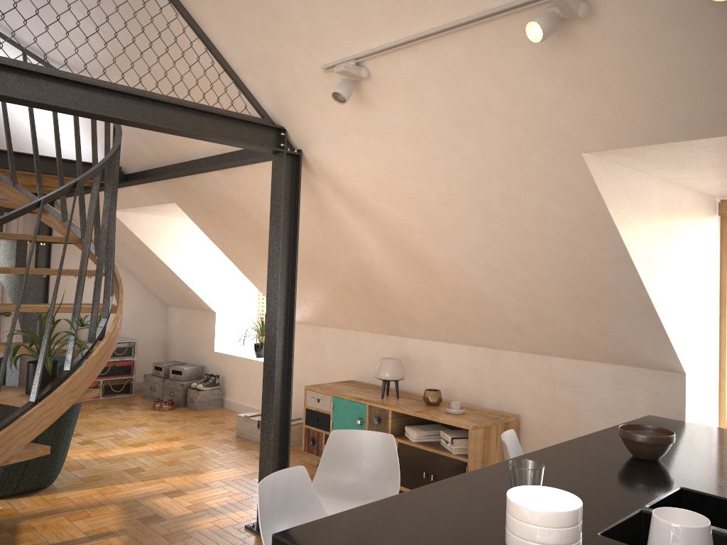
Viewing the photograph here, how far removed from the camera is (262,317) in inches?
309

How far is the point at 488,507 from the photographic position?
6.19 feet

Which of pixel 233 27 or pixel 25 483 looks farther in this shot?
pixel 25 483

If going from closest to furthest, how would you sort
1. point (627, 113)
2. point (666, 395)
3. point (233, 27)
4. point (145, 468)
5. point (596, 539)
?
point (596, 539)
point (627, 113)
point (233, 27)
point (666, 395)
point (145, 468)

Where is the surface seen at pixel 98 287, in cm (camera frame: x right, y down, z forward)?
(-157, 24, 372)

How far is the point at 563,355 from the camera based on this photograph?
4.31m

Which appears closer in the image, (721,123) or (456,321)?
(721,123)

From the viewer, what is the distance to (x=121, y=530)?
3.82 metres

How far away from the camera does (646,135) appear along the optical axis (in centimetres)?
264

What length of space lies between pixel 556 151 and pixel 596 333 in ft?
4.86

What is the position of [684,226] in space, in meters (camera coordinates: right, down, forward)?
(1.92, -0.11, 3.77)

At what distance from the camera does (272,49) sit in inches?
134

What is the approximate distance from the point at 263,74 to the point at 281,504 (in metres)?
2.35

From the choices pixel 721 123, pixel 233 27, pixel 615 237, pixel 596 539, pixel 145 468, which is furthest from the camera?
pixel 145 468

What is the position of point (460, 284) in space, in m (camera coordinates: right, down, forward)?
(0.66, 0.26, 4.28)

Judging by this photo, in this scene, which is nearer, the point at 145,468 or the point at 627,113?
the point at 627,113

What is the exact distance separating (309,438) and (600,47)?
398cm

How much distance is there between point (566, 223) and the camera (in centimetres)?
329

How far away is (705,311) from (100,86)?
3.79 m

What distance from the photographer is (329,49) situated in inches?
126

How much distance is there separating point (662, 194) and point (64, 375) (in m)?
3.44

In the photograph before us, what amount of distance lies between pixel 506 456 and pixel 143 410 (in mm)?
5290

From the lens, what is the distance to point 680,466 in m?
2.39
